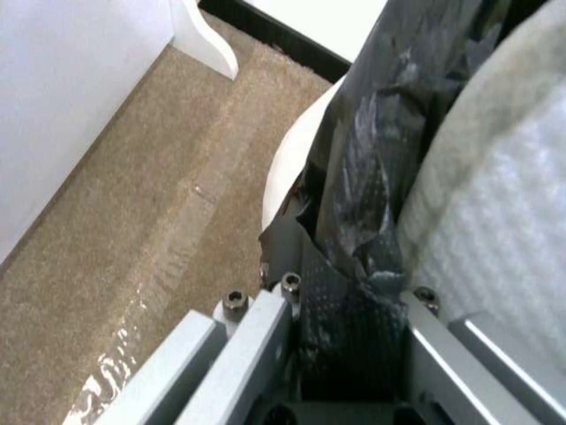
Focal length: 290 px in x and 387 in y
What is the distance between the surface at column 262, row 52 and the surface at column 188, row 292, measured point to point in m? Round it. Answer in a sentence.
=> The straight-line distance between the surface at column 262, row 52 and the surface at column 188, row 292 is 0.41 metres.
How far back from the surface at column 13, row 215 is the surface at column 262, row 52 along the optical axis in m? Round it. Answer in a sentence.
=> From the viewpoint, the surface at column 262, row 52 is farther than the surface at column 13, row 215 by approximately 0.25 metres.
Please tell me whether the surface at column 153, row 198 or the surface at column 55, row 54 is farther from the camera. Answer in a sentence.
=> In this photo, of the surface at column 153, row 198 and the surface at column 55, row 54, the more distant one is the surface at column 153, row 198.
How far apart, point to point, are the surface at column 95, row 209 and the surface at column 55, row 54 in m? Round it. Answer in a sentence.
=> Taking depth into account, the surface at column 95, row 209 and the surface at column 55, row 54 are 0.16 metres apart.
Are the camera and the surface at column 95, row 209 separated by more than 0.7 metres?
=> No.
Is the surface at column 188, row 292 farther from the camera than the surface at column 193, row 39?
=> No.
